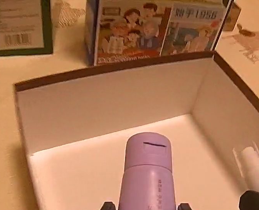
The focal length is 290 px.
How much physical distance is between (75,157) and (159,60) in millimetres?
155

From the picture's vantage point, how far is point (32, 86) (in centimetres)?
27.4

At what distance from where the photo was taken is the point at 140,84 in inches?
13.36

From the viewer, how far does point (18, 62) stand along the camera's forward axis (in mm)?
468

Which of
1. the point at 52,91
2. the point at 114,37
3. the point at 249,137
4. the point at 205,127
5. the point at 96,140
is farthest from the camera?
the point at 114,37

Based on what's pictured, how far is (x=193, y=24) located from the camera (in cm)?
45.5

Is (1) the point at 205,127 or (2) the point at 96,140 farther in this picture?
(1) the point at 205,127

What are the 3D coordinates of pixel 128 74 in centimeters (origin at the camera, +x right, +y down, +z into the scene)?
(-0.1, -3.5, 32.0)

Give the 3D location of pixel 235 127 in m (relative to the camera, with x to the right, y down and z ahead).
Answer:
(0.131, 0.026, 0.339)

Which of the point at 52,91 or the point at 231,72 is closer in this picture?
the point at 52,91

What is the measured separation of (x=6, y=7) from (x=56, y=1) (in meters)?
0.101

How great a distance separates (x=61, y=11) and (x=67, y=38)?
113 mm

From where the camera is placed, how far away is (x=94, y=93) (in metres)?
0.319

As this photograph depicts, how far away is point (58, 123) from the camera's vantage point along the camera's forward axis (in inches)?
12.89

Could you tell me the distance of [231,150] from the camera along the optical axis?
356mm

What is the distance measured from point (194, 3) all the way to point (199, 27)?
0.050m

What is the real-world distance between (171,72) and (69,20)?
323 millimetres

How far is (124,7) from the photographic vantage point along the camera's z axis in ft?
1.331

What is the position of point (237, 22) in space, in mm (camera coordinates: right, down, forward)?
(275, -221, 689)

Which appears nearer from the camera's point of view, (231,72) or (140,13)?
(231,72)

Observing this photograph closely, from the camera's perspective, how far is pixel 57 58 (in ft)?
1.592

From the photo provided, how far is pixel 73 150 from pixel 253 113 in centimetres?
22.3

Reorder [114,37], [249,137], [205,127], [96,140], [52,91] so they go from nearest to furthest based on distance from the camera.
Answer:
[52,91] < [249,137] < [96,140] < [205,127] < [114,37]
